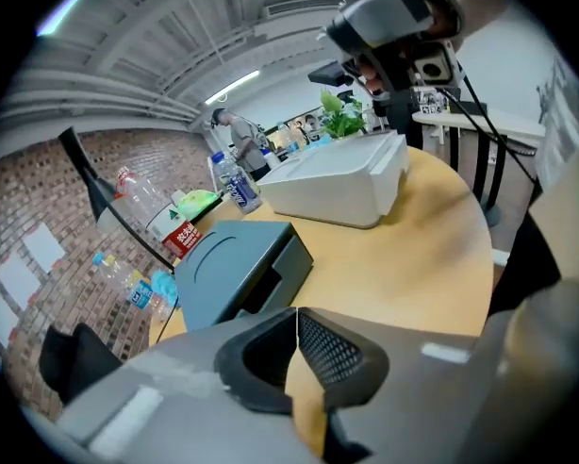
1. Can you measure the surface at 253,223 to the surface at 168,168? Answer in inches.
approx. 95.1 inches
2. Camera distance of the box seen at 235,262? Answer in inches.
approx. 5.3 inches
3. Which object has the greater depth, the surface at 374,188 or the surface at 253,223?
the surface at 253,223
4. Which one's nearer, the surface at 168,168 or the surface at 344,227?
the surface at 344,227
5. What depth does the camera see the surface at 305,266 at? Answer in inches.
approx. 6.2 inches
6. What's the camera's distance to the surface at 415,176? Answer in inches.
approx. 7.3 inches
